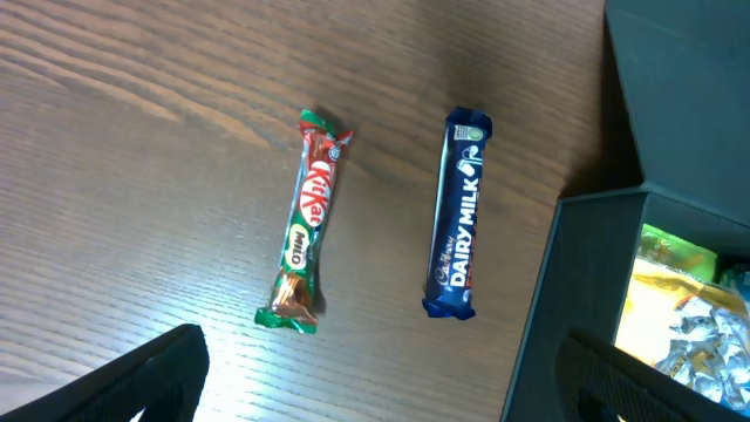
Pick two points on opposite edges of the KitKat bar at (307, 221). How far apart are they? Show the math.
True size ≈ 13.3 cm
Opposite edges: (284, 327), (330, 124)
Size in the image = √((330 − 284)² + (327 − 124)²) = 208 px
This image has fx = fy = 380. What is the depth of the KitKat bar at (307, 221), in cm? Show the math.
Distance = focal length × true size / size in the image = 380 × 13.3 / 208 = 24.3 cm
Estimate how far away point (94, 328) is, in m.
0.24
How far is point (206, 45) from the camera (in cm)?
26.1
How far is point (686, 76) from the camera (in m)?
0.29
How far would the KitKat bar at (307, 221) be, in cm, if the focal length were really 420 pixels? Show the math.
Distance = focal length × true size / size in the image = 420 × 13.3 / 208 = 26.9 cm
